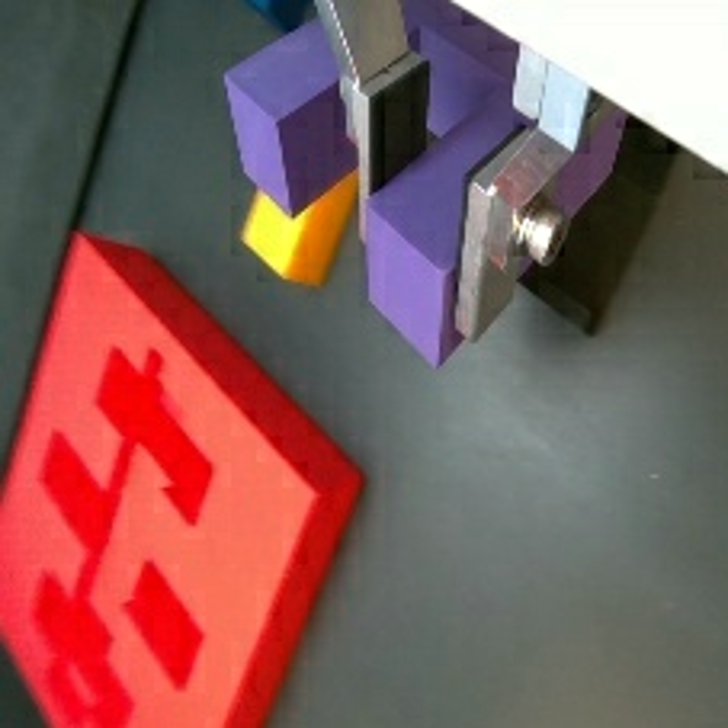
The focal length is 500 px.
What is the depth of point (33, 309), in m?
0.43
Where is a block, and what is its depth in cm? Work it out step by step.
Position in the image: (299, 248)
Endpoints: (255, 205), (340, 233)
Span in pixels = sqrt((340 - 255)**2 + (233 - 205)**2) = 89 px
Real span ~ 5.1 cm
Distance = focal length * real span / span in pixels = 500 * 5.1 / 89 = 28.7 cm
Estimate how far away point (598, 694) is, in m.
0.25
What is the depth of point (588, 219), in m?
0.25
